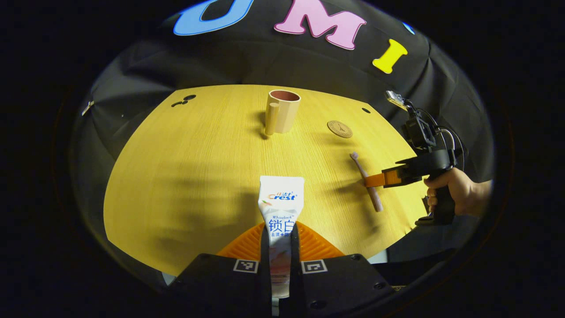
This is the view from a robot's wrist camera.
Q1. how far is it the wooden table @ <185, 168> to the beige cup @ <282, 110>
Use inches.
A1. Around 9.4 in.

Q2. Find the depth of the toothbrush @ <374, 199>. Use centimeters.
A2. Approximately 24.8 cm.

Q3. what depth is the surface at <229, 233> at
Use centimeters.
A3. The camera is 17.6 cm from the surface at <229, 233>.

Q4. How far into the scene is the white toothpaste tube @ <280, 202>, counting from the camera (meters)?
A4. Depth: 0.135 m.

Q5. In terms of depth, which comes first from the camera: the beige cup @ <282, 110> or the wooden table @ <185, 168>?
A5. The wooden table is closer.

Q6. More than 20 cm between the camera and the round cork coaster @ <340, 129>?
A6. yep

